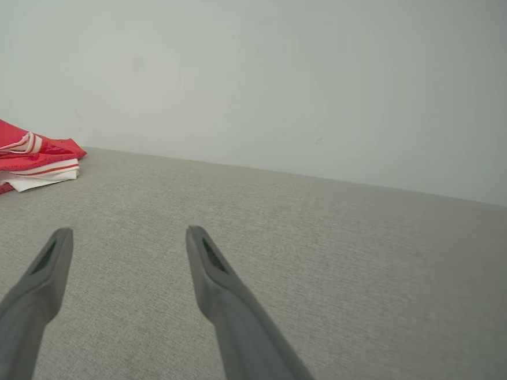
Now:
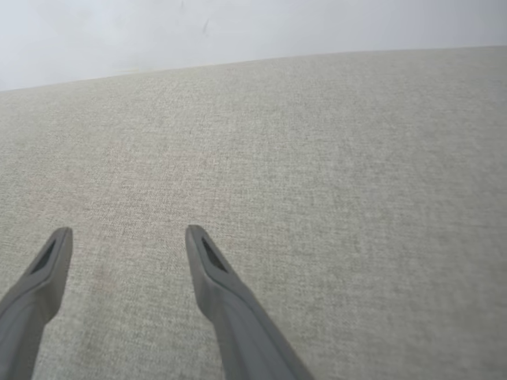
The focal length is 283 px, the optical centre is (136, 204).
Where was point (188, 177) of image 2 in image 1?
[354, 301]
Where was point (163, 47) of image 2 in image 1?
[275, 144]
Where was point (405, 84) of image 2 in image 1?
out of view
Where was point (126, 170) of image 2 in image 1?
[297, 279]
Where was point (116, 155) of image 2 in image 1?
[282, 260]
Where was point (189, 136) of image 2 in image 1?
[345, 261]
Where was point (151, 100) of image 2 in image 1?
[296, 211]
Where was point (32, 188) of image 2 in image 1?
hidden
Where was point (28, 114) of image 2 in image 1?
[180, 192]
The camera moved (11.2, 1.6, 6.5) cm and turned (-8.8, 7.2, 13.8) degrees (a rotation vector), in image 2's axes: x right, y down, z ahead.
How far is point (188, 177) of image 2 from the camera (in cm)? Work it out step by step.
Same point in image 1: (354, 301)
Lens distortion: too large to triangulate
Depth by eye ≈ 16.0 cm
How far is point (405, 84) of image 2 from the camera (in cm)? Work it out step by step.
Same point in image 1: out of view, so can't triangulate
Depth by eye ≈ 18.7 cm
